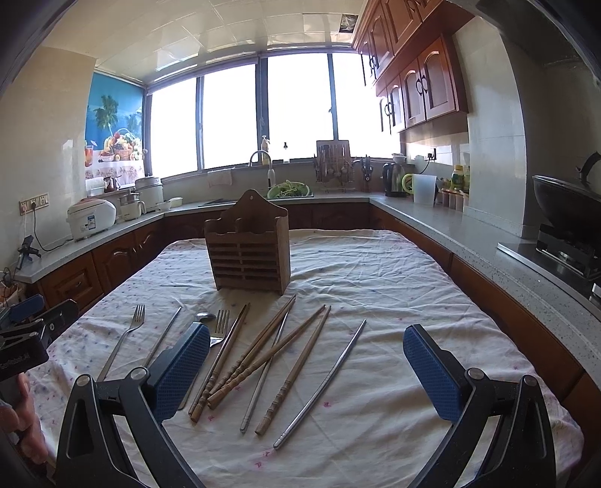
far object the point at 173,211 vs the wooden slatted utensil holder near 249,250 = point at 173,211
far object the point at 300,322 vs the white flowered cloth near 394,285 = white flowered cloth near 394,285
far object the point at 303,431 vs the point at 402,147 = point at 402,147
far object the point at 274,326 vs the point at 277,171 = point at 277,171
